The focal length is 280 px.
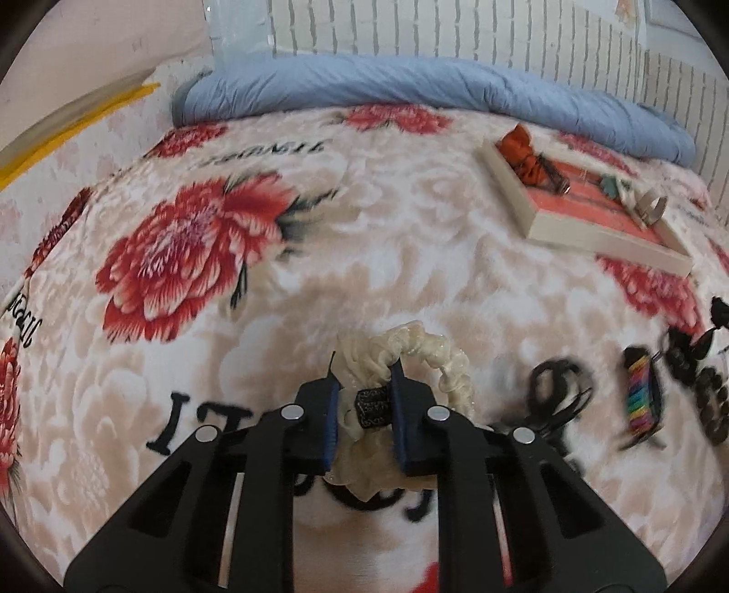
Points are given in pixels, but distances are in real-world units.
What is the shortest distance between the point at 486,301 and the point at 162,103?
3.217ft

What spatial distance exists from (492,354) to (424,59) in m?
0.84

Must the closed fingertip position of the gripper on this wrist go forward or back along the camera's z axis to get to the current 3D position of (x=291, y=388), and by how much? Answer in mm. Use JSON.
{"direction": "forward", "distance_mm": 23}

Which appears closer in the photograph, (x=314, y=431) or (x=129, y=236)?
(x=314, y=431)

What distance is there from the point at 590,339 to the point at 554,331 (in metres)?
0.04

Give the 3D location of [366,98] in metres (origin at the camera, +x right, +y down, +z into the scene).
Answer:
(0.005, -0.500, 0.614)

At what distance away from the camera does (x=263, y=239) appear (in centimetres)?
24.3

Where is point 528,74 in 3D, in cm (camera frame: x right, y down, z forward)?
(57.4, -75.5, 63.5)

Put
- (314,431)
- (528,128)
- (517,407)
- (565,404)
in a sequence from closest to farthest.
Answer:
(314,431), (565,404), (517,407), (528,128)

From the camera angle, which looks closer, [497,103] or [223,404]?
[223,404]

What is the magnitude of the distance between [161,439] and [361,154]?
0.40m

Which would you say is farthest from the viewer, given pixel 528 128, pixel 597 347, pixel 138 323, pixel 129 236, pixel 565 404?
pixel 528 128

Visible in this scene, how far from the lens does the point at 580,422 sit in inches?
5.00

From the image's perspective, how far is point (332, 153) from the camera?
0.39m

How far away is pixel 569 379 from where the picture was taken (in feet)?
0.36

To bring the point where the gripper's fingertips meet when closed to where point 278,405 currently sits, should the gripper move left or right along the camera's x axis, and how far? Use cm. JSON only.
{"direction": "left", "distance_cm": 4.9}

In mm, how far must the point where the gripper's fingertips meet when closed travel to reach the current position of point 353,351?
15

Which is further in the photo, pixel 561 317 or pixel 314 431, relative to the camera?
pixel 561 317

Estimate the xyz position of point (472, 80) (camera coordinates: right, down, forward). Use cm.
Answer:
(29.3, -56.7, 56.6)

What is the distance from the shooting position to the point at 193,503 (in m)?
0.04

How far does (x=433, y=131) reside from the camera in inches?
18.42

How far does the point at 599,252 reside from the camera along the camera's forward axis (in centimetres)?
22.4

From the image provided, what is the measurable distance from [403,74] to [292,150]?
17.42 inches

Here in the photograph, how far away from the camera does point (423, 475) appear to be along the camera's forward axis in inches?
2.44

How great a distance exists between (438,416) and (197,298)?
0.674 feet

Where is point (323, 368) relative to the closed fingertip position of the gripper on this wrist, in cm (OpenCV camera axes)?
(-2.4, 1.1, 3.1)

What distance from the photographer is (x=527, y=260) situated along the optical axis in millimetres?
220
